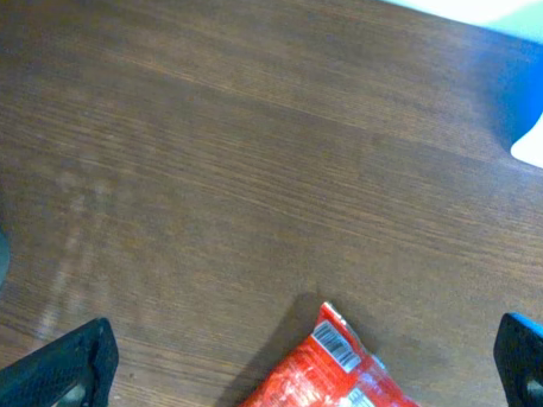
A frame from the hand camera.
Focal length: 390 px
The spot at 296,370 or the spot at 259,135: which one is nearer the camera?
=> The spot at 296,370
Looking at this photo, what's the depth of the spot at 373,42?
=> About 39.8 cm
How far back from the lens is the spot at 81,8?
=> About 42.0 cm
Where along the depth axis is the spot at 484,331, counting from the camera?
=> About 33.7 cm
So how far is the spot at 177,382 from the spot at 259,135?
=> About 23.6 cm
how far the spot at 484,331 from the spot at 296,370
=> About 17.8 cm
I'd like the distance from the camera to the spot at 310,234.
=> About 36.2 cm
